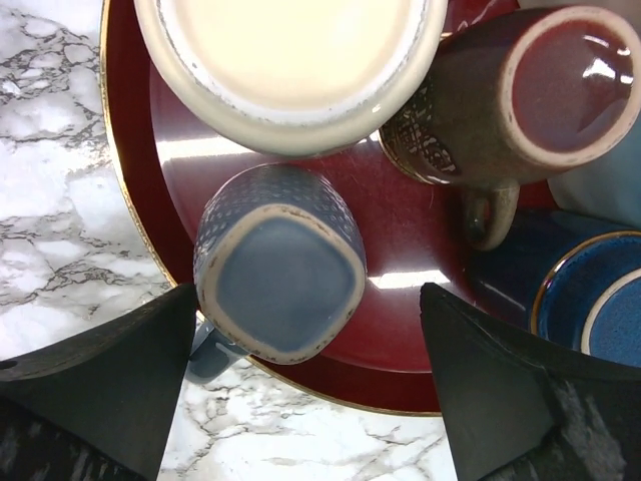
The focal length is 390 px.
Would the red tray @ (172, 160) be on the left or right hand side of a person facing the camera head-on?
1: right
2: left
1
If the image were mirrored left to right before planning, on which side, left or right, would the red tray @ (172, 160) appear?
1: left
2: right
2
